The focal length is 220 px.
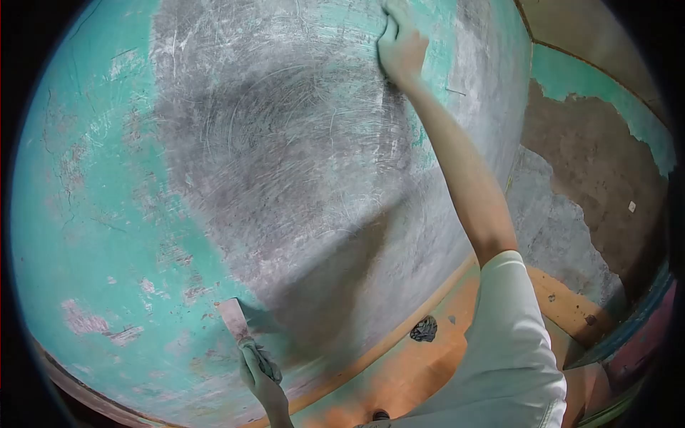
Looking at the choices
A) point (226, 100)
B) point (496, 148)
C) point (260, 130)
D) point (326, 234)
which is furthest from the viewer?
point (496, 148)

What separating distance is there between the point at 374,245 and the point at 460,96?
492 mm

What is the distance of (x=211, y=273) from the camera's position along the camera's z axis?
0.286 meters

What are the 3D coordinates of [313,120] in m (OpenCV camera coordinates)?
(-0.047, -0.141, 0.279)

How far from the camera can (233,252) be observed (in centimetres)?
29.8

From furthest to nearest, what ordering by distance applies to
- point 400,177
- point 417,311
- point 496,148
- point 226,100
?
point 417,311 > point 496,148 > point 400,177 > point 226,100

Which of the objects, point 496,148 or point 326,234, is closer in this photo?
point 326,234

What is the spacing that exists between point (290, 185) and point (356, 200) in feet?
0.494

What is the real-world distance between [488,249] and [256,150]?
32.1 cm

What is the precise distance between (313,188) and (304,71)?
17.8 cm

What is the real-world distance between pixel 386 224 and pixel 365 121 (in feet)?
0.890

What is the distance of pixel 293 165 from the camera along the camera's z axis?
0.296m

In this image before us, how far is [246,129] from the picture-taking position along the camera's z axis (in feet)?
0.746

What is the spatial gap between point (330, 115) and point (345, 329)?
0.661m

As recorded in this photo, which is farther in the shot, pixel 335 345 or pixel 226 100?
pixel 335 345

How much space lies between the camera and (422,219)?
2.197ft

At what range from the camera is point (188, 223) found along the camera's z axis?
0.230 meters

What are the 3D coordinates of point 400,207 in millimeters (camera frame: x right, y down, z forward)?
(132, -36, 542)

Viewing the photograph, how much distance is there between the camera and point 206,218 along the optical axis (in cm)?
24.5

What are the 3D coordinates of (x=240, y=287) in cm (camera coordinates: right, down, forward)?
(-18.5, 11.3, 33.6)

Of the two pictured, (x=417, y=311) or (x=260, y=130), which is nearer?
(x=260, y=130)

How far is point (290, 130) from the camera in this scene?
0.267 m

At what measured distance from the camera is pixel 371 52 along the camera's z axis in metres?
0.266
